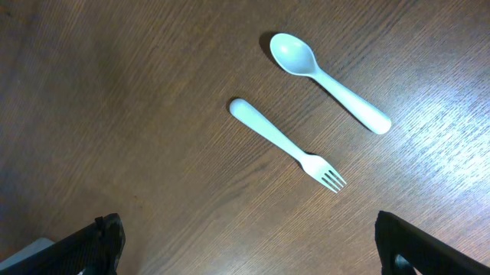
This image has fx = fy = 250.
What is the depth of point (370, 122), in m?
0.269
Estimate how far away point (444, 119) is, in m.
0.268
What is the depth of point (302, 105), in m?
0.279
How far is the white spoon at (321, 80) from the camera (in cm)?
27.1
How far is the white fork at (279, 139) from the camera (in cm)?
30.0
